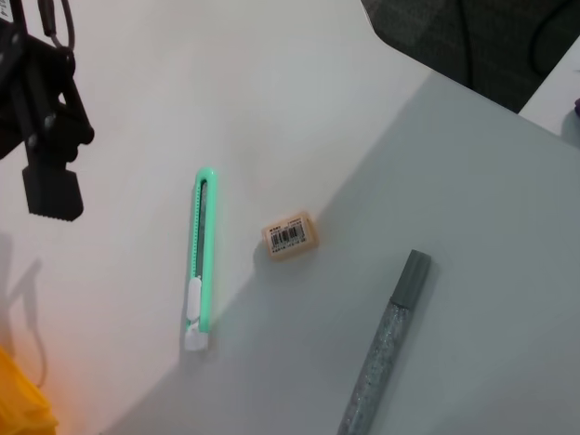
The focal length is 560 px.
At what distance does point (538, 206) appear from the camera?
0.312 m

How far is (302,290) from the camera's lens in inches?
14.14

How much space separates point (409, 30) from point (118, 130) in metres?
1.057

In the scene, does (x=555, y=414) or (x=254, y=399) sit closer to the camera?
(x=555, y=414)

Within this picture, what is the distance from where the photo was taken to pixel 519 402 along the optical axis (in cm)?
29.4

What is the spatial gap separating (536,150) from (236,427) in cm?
24.3

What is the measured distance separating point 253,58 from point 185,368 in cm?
22.6

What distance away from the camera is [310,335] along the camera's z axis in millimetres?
350

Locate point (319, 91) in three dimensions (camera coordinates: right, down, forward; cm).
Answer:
(2.0, -8.6, 38.8)

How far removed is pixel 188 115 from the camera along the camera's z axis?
43.1 centimetres

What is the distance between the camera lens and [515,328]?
0.994 ft

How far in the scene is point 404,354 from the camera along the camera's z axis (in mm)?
323

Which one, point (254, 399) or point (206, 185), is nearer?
point (254, 399)

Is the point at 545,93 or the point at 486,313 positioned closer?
the point at 486,313

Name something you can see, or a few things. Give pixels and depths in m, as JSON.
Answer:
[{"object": "art knife", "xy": [202, 257], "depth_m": 0.387}]

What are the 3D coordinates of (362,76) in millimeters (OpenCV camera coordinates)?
(48, -93, 377)

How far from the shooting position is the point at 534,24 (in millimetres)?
1237

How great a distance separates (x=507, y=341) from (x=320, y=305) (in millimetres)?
108
